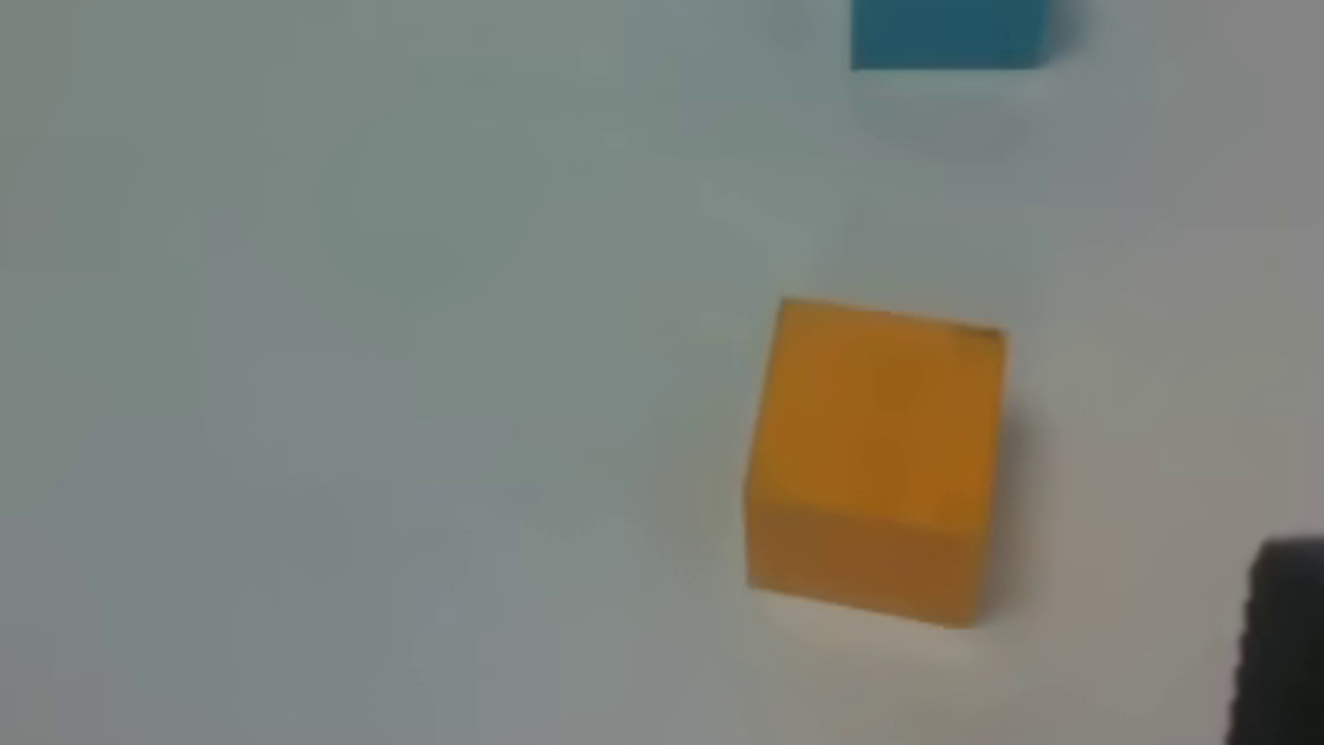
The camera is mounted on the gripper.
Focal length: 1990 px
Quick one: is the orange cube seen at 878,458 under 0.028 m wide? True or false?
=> False.
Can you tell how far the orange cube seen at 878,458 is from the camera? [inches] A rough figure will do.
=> ~14 in.
